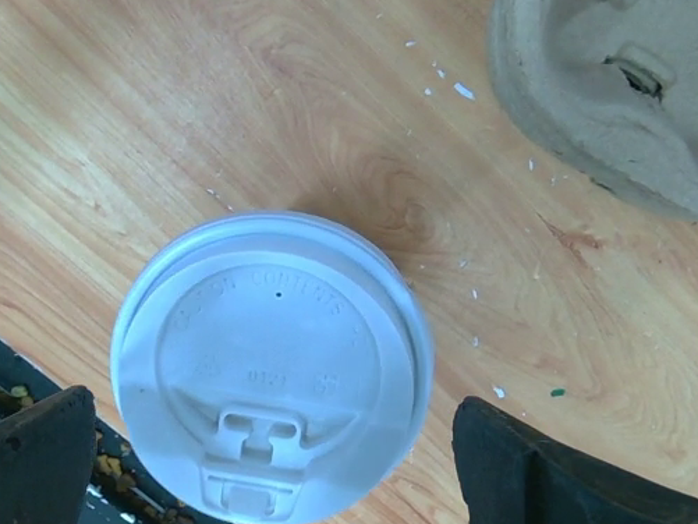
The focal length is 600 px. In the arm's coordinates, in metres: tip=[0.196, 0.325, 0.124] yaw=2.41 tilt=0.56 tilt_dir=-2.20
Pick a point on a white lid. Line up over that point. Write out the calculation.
White lid: pixel (270, 354)
Spot straight below the gripper: (275, 391)
Gap right in the image ≈ -0.001 m
Gap up in the image ≈ 0.010 m
Image right, in the arm's axes = (cos(yaw), sin(yaw)) = (cos(2.41), sin(2.41)) = (-0.744, 0.668)
Image up, in the arm's axes = (-sin(yaw), cos(yaw)) = (-0.668, -0.744)
Move = gap right × image right + gap up × image up = -0.001 × (-0.744, 0.668) + 0.010 × (-0.668, -0.744) = (-0.006, -0.008) m
New position = tip + move = (0.196, 0.325) + (-0.006, -0.008) = (0.190, 0.317) m
Distance to move = √((-0.006)² + (-0.008)²) = 0.010 m
Lined up to begin with (within 0.02 m)? 0.010 < 0.02, so yes
